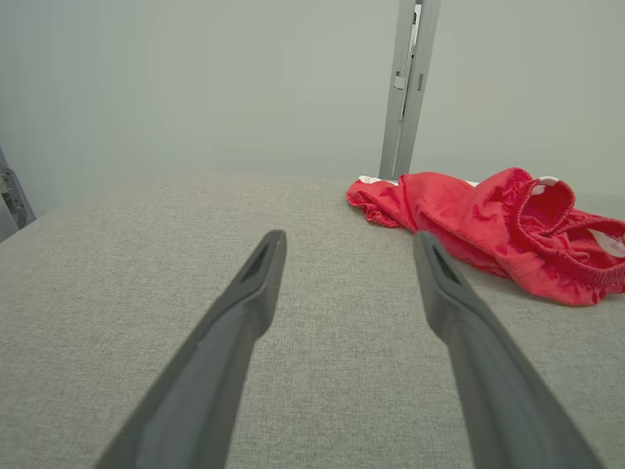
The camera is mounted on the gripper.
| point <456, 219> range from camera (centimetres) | 29.1 |
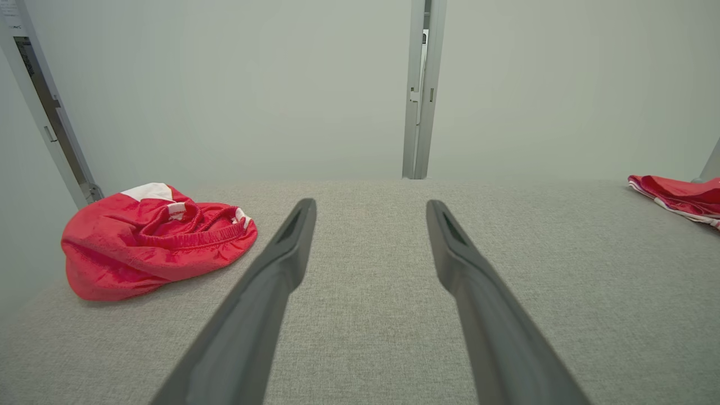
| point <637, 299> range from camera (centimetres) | 25.7 |
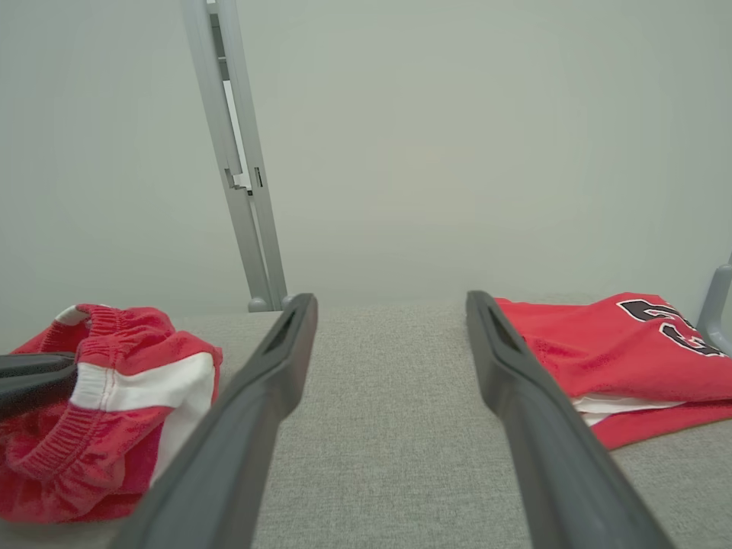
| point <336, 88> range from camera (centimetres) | 63.4 |
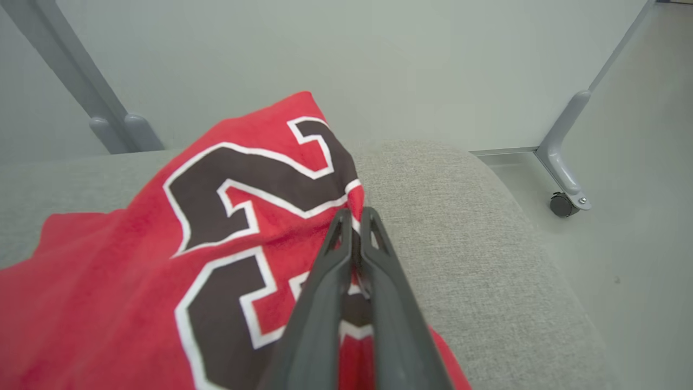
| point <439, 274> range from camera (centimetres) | 17.8 |
